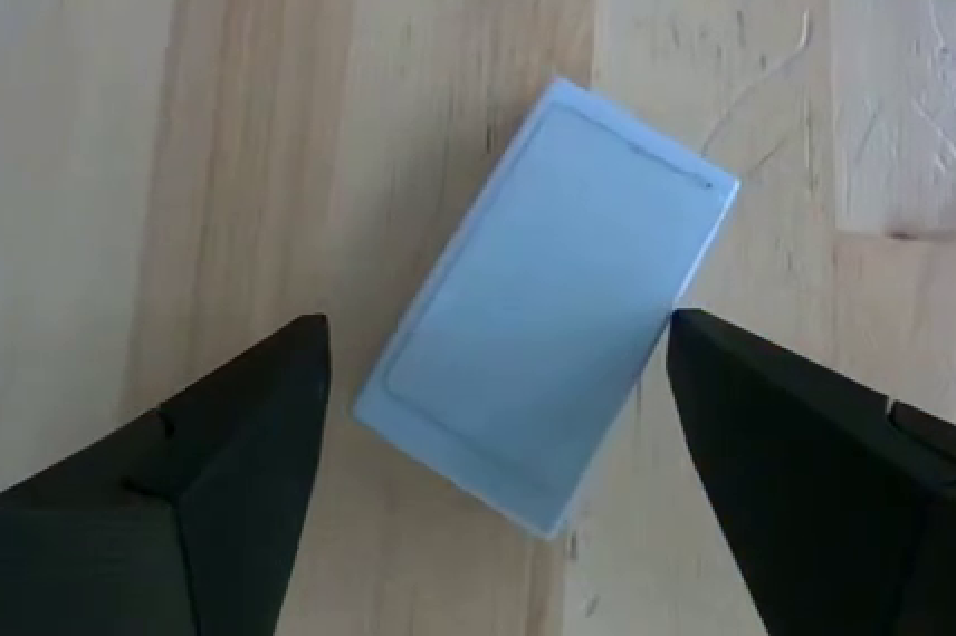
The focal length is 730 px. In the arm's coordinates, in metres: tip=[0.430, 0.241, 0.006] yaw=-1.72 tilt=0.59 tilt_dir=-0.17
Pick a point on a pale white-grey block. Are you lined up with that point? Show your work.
Pale white-grey block: pixel (552, 304)
Spot straight below the gripper: (520, 354)
Gap right in the image ≈ 0.005 m
Gap up in the image ≈ 0.007 m
Image right, in the arm's axes = (cos(yaw), sin(yaw)) = (cos(-1.72), sin(-1.72)) = (-0.149, -0.989)
Image up, in the arm's axes = (-sin(yaw), cos(yaw)) = (0.989, -0.149)
Move = gap right × image right + gap up × image up = 0.005 × (-0.149, -0.989) + 0.007 × (0.989, -0.149) = (0.006, -0.006) m
Target = tip + move = (0.430, 0.241) + (0.006, -0.006) = (0.436, 0.235) m
Distance to move = √(0.006² + (-0.006)²) = 0.008 m
Lined up (within 0.02 m)? 0.008 < 0.02, so yes
